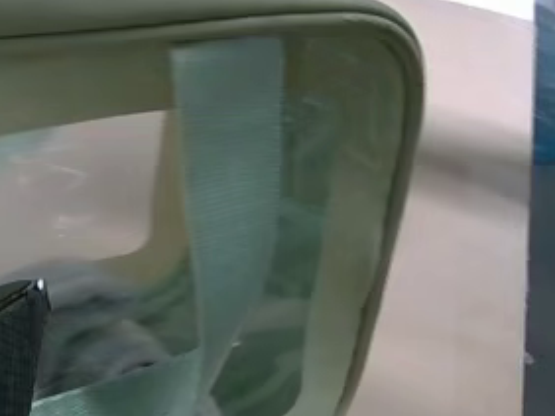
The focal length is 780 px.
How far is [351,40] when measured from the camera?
0.175 meters

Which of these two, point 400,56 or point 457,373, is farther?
point 457,373

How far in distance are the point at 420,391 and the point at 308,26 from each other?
16.6cm

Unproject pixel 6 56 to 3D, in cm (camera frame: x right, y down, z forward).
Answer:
(-4.6, -2.6, 13.2)

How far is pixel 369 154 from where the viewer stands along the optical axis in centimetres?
19.7

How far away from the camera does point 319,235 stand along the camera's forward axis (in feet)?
0.685

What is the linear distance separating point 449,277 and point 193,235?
0.201m

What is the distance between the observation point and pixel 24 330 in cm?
9.2

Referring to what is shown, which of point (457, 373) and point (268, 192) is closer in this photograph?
point (268, 192)

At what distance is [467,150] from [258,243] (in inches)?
11.44

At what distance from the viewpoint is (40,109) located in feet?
0.461

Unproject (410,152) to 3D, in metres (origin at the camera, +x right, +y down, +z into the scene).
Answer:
(0.033, -0.014, 0.197)

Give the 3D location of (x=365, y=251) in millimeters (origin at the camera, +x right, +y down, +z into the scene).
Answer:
(23, 12, 211)

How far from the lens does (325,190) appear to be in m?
0.203

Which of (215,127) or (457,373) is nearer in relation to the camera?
(215,127)

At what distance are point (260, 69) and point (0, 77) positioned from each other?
0.169ft

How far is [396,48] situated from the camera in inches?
7.00

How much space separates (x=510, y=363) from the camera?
303mm

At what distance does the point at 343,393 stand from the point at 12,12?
15.4 centimetres

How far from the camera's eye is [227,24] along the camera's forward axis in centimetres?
14.9

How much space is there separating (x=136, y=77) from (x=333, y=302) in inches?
3.88
